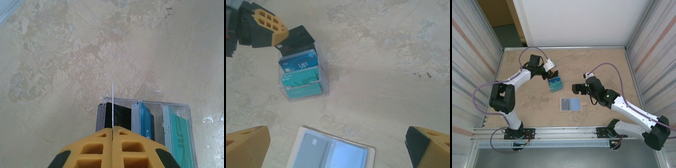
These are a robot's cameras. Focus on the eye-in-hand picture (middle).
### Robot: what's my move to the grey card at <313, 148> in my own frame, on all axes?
Left 1.9 in; down 6.6 in; forward 4.5 in.

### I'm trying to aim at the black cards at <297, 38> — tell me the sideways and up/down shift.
Left 3.5 in; up 1.0 in.

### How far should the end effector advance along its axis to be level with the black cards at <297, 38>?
9.4 in.

